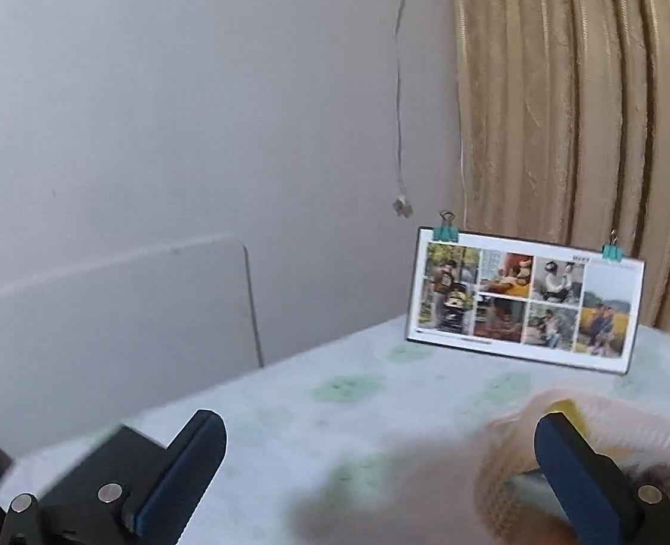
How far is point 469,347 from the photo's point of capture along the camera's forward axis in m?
0.415

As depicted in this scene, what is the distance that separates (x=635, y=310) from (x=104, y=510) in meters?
0.487

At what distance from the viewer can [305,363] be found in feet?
1.318

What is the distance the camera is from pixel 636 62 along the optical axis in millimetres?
542

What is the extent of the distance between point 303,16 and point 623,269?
86.6cm

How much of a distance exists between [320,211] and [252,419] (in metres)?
0.669

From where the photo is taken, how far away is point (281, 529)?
199 mm

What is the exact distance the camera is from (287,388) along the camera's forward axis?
0.357m

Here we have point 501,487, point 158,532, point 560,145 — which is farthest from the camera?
point 560,145

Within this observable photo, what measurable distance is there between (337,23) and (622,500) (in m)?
1.026

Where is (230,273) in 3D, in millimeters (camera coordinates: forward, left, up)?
(812, 239, -1)

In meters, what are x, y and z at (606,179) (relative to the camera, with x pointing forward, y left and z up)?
(0.698, -0.648, 0.247)

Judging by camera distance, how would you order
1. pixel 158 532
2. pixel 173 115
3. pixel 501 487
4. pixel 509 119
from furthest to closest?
pixel 509 119
pixel 173 115
pixel 501 487
pixel 158 532

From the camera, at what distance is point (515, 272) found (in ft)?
1.294

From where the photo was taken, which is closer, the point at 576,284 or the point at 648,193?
the point at 576,284

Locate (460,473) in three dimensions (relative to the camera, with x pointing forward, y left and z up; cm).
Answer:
(23.7, -9.3, -15.2)

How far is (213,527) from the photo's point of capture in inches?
7.73

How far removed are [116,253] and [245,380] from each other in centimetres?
49.3

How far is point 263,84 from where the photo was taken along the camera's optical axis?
757 mm

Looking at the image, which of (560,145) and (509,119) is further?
(509,119)

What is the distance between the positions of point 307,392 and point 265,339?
0.579m

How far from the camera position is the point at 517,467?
0.200 metres

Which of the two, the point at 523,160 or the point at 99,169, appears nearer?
the point at 99,169
